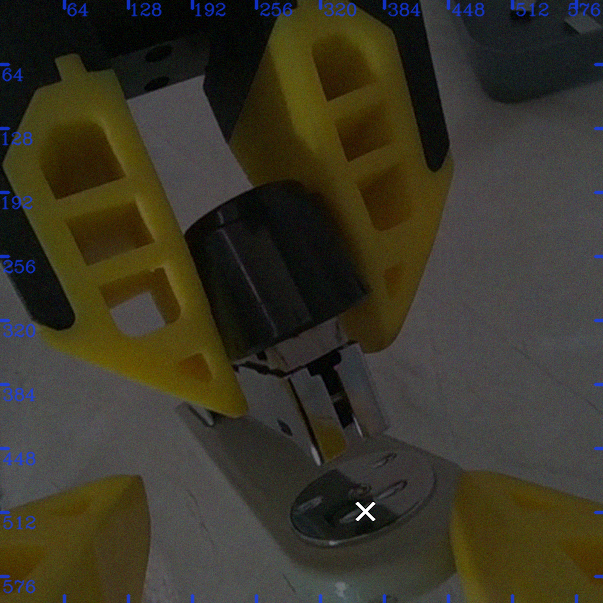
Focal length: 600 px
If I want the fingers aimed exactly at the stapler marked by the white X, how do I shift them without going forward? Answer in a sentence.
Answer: The gripper is lined up with the stapler marked by the white X once it moves 1.1 cm right and 0.5 cm down.
